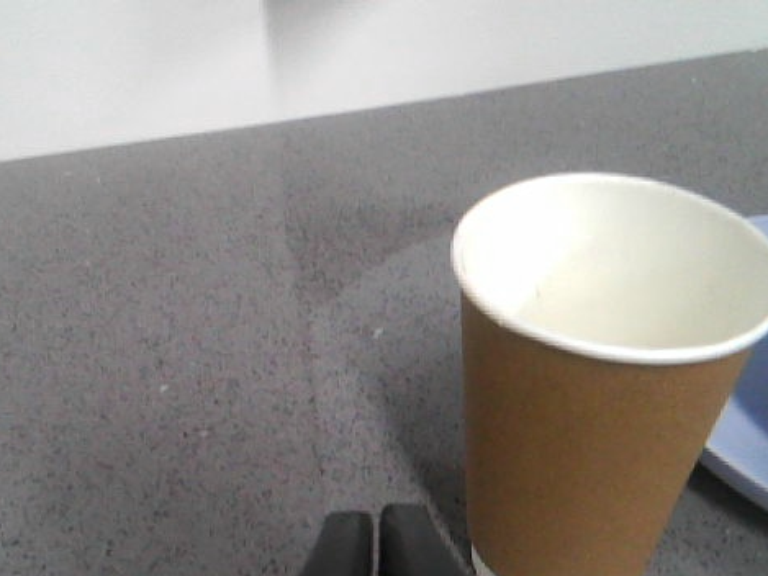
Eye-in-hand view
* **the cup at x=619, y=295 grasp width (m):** 0.073
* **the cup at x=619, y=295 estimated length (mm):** 130
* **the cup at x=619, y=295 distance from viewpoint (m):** 0.256
